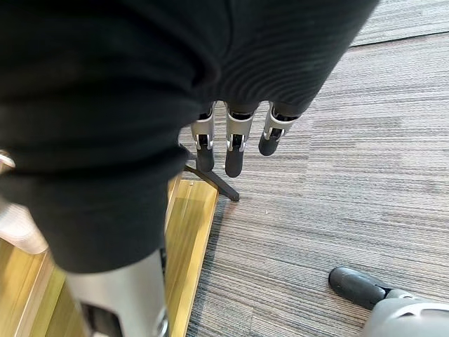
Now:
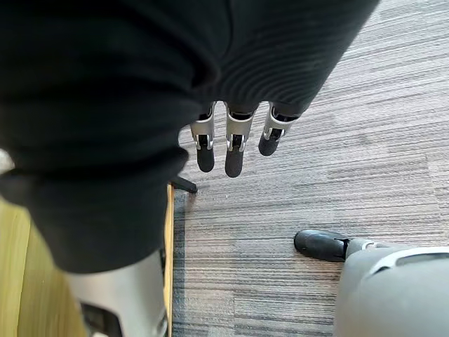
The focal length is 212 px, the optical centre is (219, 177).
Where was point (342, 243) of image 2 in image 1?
[383, 291]
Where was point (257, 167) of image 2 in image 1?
[304, 191]
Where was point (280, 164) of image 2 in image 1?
[331, 193]
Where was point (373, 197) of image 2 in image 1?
[429, 251]
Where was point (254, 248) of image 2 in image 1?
[284, 271]
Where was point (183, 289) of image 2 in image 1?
[205, 291]
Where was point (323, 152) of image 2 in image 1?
[381, 190]
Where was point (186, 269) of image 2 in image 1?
[212, 272]
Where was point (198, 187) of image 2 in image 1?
[241, 197]
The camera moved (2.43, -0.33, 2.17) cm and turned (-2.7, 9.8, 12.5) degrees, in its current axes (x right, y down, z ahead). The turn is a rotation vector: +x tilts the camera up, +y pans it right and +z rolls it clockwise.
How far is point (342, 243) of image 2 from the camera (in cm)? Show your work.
In image 1: (383, 291)
Lens distortion: small
Without the rotation = (383, 291) rotated by (2.7, -9.8, -12.5) degrees = (345, 237)
Disparity in y = 237 - 243 = -6 px, too small to triangulate
Estimated depth ≈ 47.7 cm
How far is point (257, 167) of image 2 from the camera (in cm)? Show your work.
In image 1: (304, 191)
Lens distortion: small
Without the rotation = (304, 191) rotated by (2.7, -9.8, -12.5) degrees = (264, 167)
Disparity in x = 264 - 257 = 7 px, too small to triangulate
Estimated depth ≈ 59.6 cm
